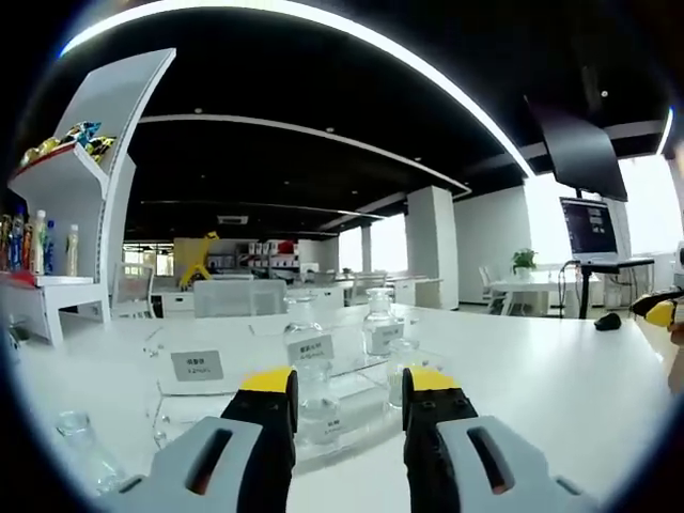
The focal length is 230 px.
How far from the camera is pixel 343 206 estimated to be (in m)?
5.426

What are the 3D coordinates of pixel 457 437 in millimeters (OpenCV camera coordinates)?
(29, 47, 41)

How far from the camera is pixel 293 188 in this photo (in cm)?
431.7

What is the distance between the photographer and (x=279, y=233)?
5565mm

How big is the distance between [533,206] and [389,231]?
3.418 meters

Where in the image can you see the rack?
[230,385]

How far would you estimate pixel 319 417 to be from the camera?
0.166 m

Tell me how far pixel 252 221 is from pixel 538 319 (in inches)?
234.00

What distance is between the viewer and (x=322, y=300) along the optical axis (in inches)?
96.32

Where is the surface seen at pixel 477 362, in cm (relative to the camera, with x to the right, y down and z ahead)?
(24.0, 19.2, 34.3)

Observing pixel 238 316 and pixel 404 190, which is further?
pixel 404 190

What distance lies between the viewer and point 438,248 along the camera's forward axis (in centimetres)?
406.8

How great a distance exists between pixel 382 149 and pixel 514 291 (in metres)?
2.617

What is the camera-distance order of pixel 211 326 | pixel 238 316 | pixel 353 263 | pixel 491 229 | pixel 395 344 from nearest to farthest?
pixel 395 344, pixel 211 326, pixel 238 316, pixel 491 229, pixel 353 263

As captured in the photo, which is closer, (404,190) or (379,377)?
(379,377)

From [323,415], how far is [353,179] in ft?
14.072

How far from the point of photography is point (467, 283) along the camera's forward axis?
4.756m

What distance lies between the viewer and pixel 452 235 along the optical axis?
14.156 ft
